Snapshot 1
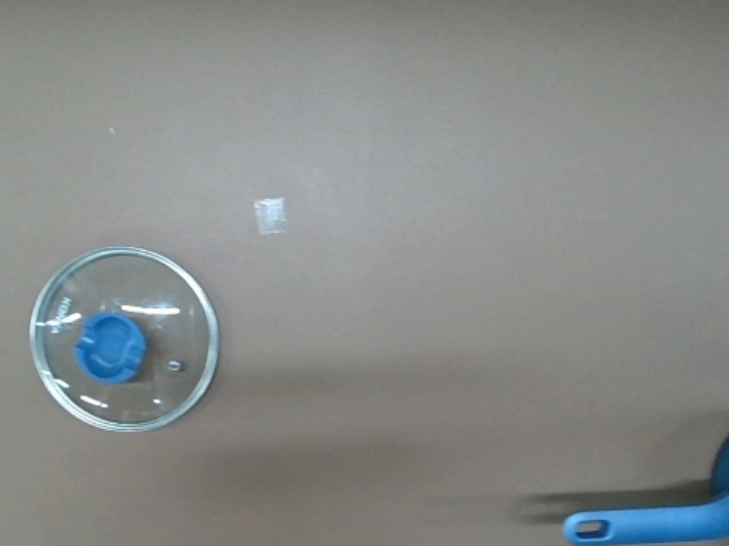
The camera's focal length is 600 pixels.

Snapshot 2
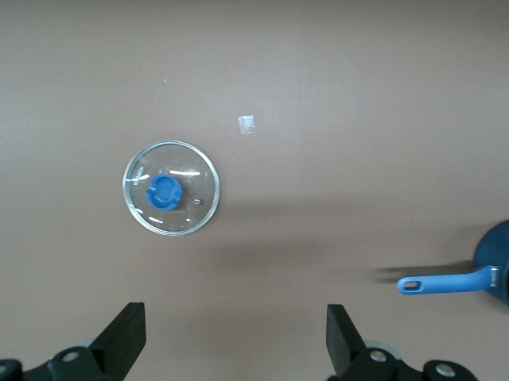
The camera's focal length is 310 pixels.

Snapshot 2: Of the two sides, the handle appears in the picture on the right.
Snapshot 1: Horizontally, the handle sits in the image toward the right.
